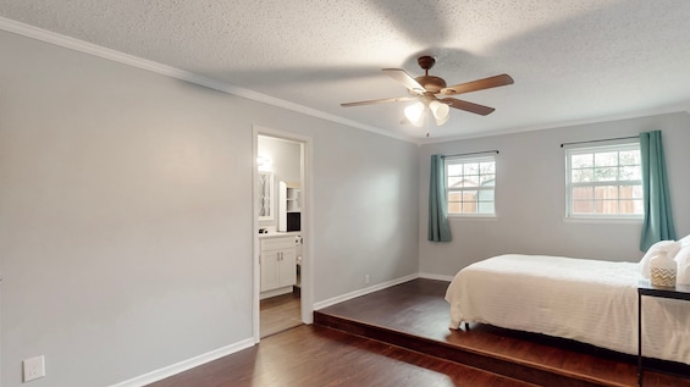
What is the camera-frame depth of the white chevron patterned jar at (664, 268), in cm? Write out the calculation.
Opposite edges: (662, 251), (662, 288)
Physical size across the view ≈ 24.5 cm
Apparent size = 288 - 251 = 37 px
Focal length ≈ 370 px
Depth = focal length · physical size / apparent size = 370 · 24.5 / 37 = 245.0 cm
